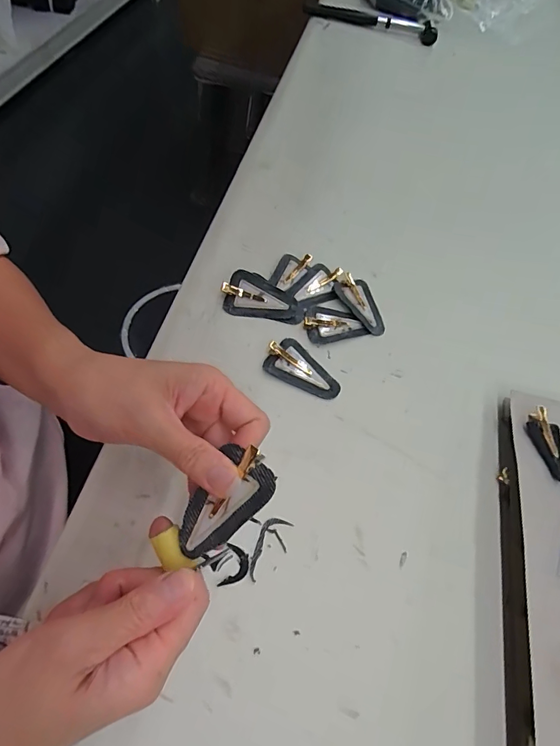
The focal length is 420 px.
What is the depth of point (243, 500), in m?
0.225
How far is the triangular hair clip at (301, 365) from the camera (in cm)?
36.5
